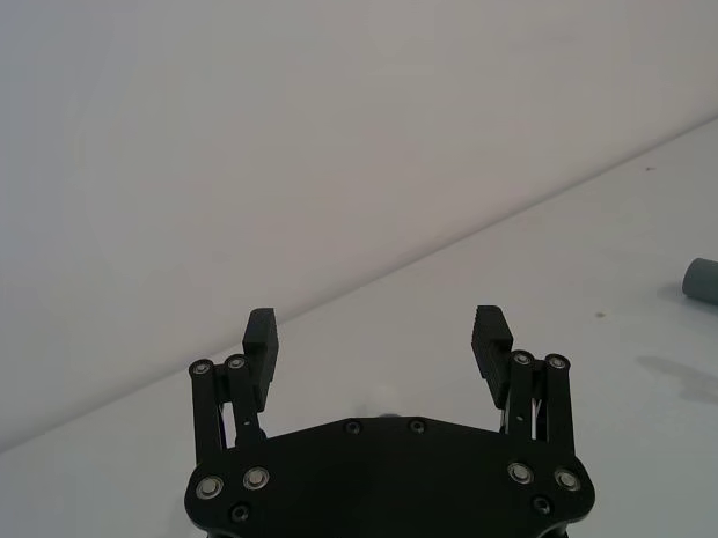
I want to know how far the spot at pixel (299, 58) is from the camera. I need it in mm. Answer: Depth: 345 millimetres.
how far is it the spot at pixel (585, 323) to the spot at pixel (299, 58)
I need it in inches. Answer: Looks like 11.6 inches.
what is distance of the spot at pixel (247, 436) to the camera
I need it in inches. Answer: 5.0 inches.
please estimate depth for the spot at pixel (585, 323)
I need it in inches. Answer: Looks like 13.4 inches.
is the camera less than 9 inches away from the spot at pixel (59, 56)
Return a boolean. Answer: False
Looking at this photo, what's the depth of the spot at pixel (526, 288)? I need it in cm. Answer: Roughly 39.8 centimetres from the viewpoint.
